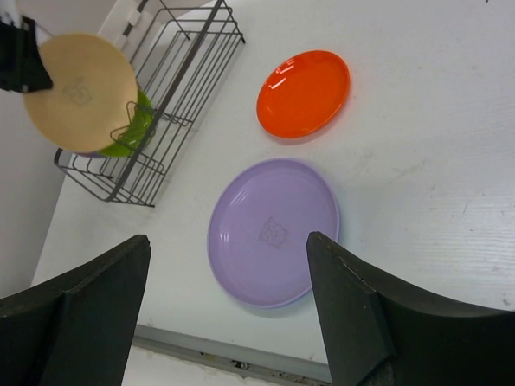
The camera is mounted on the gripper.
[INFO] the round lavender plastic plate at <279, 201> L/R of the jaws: right
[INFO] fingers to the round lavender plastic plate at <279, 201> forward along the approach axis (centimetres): 22
